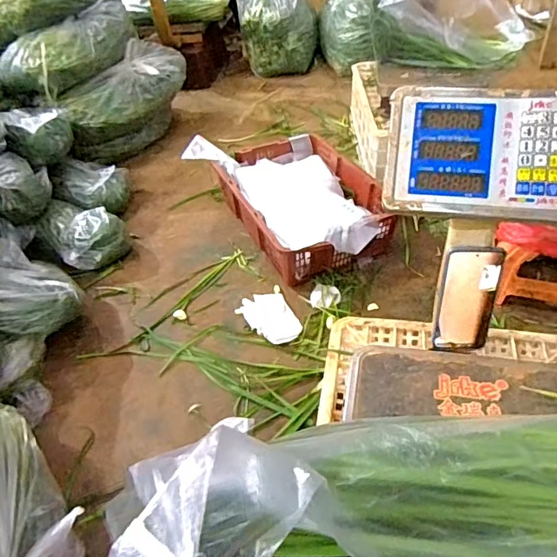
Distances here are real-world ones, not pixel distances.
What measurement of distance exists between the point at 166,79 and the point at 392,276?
1.008m

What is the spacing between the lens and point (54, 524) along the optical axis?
2.425 feet

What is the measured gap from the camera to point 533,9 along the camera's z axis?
2161 millimetres

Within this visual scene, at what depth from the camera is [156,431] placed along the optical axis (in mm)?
902

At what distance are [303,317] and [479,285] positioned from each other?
1.539 ft

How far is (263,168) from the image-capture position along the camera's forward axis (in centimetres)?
130.9

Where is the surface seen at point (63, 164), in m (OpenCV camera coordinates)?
(-0.617, -0.328, 1.420)

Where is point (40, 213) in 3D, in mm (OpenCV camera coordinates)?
(-597, -164, 1244)

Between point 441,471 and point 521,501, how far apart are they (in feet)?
0.249

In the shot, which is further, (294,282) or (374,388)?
(294,282)

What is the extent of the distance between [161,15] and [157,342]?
1.436 m

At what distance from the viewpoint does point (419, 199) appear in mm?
574

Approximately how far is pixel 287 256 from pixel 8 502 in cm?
66.7

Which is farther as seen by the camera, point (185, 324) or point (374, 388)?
point (185, 324)

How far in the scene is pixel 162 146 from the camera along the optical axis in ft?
5.583

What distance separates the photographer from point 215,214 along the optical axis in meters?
1.356

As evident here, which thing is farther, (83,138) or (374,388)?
(83,138)

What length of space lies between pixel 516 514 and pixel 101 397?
0.789m

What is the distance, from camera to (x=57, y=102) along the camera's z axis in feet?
4.688

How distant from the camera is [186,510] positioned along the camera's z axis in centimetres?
24.9

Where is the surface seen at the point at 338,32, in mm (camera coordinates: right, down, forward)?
(234, -951, 1912)

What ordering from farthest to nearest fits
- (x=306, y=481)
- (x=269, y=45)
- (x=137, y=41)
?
1. (x=269, y=45)
2. (x=137, y=41)
3. (x=306, y=481)

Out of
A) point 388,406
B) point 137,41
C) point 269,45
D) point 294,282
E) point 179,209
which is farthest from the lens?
point 269,45
